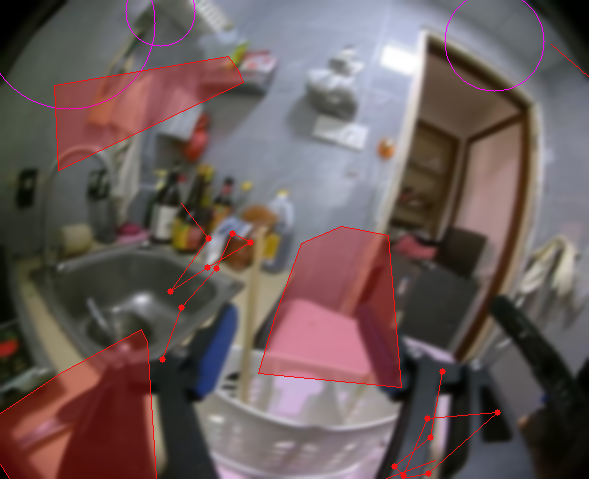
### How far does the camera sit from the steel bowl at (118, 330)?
Somewhere near 383 millimetres.

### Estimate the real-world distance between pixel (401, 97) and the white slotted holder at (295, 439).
About 912 millimetres, straight-line.

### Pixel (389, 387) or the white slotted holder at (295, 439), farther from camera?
Probably the white slotted holder at (295, 439).

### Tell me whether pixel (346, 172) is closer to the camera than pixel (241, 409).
Nope.

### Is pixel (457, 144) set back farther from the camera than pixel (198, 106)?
Yep.

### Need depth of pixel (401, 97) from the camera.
Its depth is about 607 millimetres.

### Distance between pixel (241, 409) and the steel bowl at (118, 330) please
Around 474 millimetres.

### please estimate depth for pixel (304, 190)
Depth: 723 millimetres.

